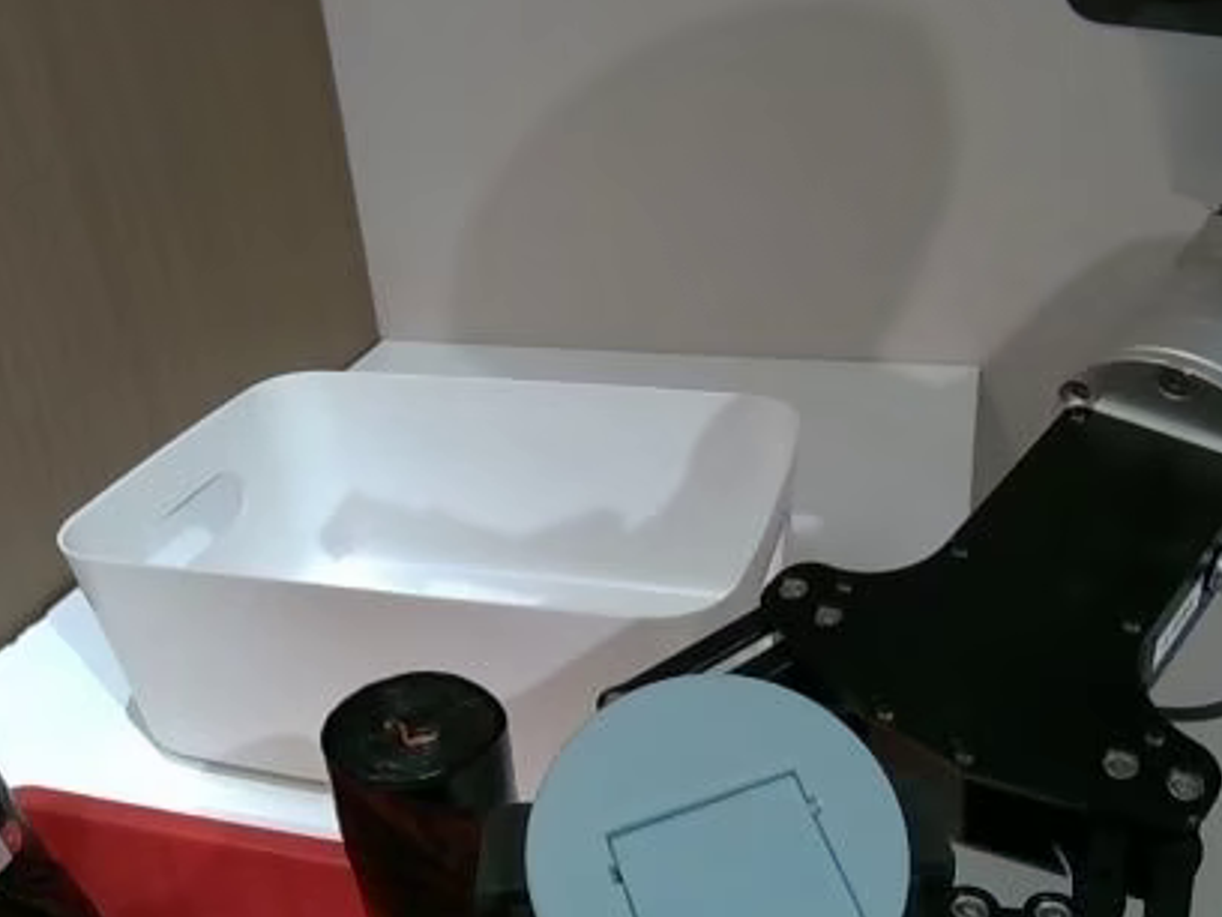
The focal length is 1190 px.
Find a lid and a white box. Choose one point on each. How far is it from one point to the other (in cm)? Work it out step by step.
Lid: pixel (720, 840), depth ≈ 15.6 cm
White box: pixel (351, 528), depth ≈ 66.5 cm
Gap in the image plane ≈ 18.3 cm
Depth gap = 66.5 − 15.6 = 50.9 cm
Distance = √(gap in the image plane² + depth gap²) = √(18.3² + 50.9²) = 54.1 cm
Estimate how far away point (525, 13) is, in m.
0.849
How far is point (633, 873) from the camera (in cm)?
15.4
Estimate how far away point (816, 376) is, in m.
0.895
